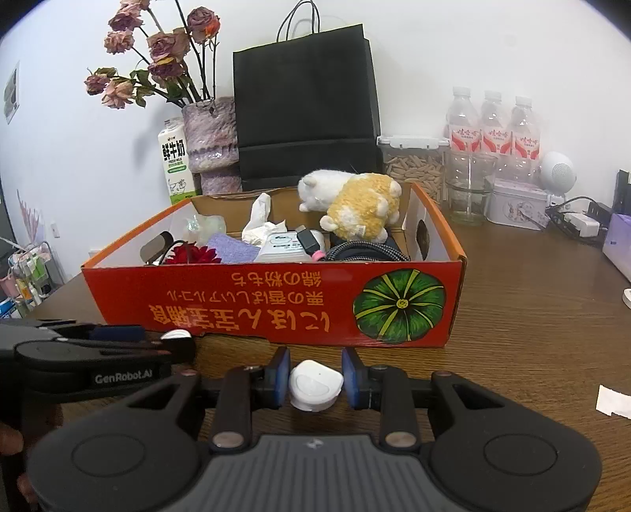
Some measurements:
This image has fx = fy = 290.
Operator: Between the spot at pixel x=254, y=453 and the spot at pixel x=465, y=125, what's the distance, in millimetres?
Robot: Approximately 548 millimetres.
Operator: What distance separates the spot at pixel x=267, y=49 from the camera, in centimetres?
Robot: The spot at pixel x=267, y=49 sits about 39.4 centimetres away.
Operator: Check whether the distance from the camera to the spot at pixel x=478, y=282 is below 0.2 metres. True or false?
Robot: False
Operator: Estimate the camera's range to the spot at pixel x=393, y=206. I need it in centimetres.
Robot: Its depth is about 28.8 centimetres.
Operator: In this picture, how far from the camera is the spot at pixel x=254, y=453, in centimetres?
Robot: That's 5.1 centimetres.
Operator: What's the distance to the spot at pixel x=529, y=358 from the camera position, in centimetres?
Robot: That's 17.2 centimetres.
